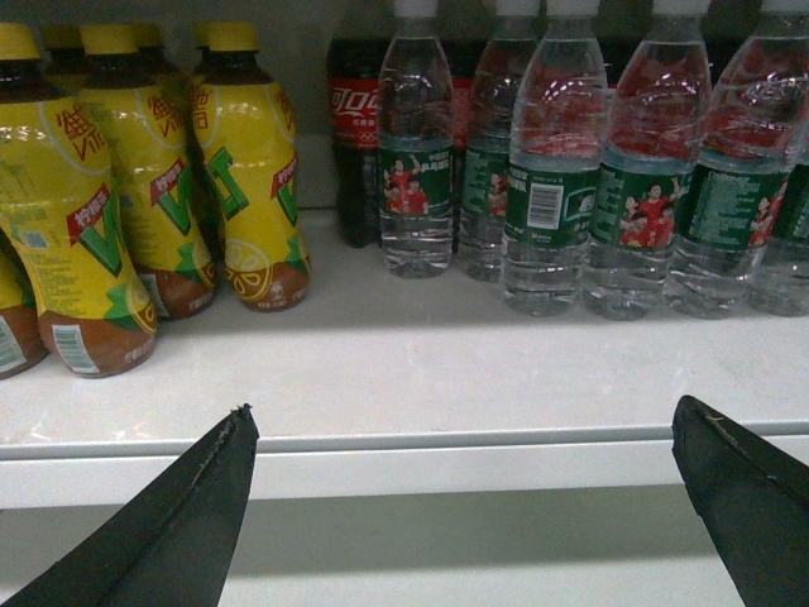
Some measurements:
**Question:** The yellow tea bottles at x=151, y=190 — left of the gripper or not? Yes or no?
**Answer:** yes

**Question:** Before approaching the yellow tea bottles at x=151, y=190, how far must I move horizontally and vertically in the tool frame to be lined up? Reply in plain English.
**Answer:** The sideways and vertical offset from the gripper's axis to the yellow tea bottles at x=151, y=190 is 18.6 centimetres to the left and 2.9 centimetres down.

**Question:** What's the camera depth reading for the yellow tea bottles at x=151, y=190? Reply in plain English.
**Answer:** In camera coordinates, the yellow tea bottles at x=151, y=190 have a depth of 34.2 centimetres.

